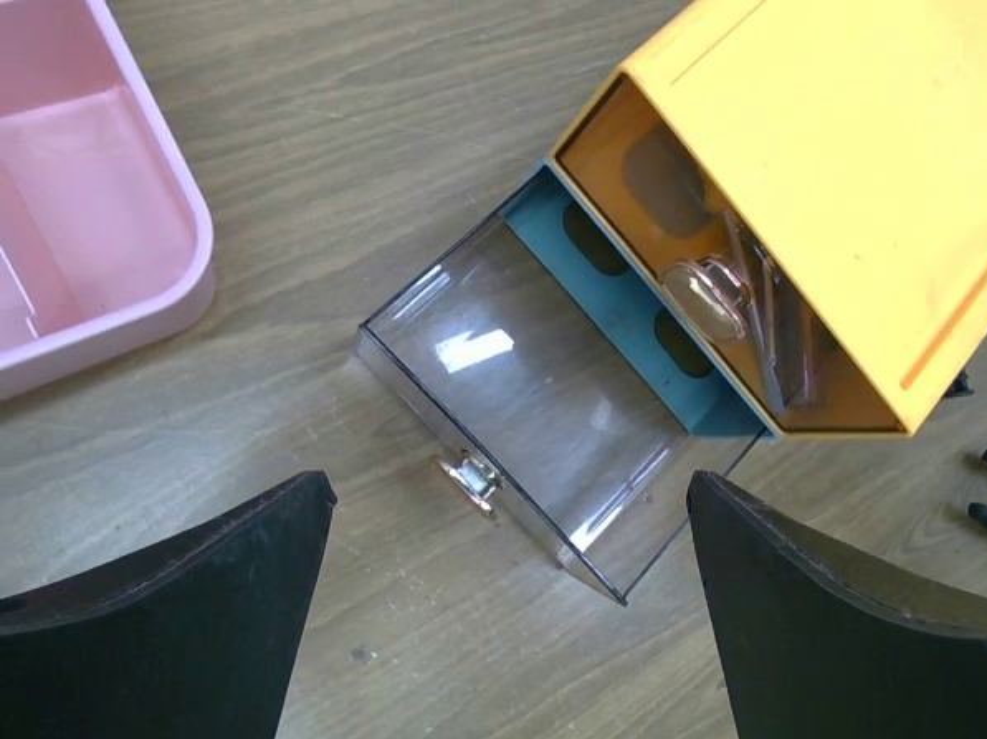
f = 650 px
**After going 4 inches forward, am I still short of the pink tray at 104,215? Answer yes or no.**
yes

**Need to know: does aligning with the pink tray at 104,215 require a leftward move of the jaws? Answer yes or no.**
yes

